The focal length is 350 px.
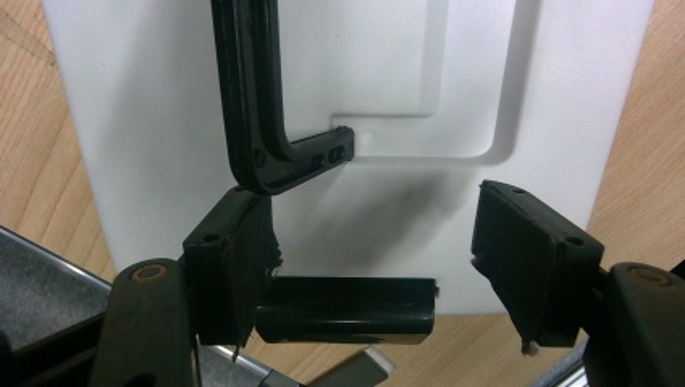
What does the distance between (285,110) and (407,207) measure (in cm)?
5.4

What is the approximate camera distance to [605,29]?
0.337 feet

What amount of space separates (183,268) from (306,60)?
0.232 feet

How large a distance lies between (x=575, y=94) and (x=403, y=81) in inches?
2.14

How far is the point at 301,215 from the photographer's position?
0.13 m

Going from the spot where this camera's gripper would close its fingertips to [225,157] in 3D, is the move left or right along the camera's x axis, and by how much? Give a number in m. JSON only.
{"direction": "left", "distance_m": 0.049}

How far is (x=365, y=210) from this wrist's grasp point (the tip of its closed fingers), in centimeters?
1.3

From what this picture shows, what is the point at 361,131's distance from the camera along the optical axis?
11.6cm

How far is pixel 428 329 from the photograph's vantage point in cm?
13.2

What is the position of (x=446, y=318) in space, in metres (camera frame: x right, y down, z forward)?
(0.050, 0.060, 0.168)

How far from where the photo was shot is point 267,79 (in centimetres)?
6.2

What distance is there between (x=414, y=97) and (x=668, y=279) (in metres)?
0.08

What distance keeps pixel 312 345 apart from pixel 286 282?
0.06m

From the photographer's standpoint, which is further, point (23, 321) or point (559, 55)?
point (23, 321)

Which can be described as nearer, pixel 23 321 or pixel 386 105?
pixel 386 105

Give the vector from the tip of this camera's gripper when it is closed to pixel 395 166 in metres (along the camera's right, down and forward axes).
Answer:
(0.008, -0.017, 0.007)

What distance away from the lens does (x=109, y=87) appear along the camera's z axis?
0.361 feet

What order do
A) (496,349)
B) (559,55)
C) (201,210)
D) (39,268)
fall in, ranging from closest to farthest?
(559,55) → (201,210) → (496,349) → (39,268)

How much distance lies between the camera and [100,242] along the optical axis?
15.9 centimetres

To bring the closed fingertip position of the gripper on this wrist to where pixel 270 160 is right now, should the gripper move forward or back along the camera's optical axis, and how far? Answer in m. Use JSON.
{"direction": "back", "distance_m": 0.045}

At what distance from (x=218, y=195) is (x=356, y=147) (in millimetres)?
51

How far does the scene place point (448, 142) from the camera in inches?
4.70

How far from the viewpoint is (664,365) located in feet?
0.15

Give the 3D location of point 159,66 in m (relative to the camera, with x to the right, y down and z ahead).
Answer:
(-0.057, -0.040, 0.108)

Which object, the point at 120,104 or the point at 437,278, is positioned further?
the point at 437,278

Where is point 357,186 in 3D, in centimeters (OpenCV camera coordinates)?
(0.5, -0.3, 12.3)

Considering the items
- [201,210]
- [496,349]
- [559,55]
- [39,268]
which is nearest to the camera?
[559,55]
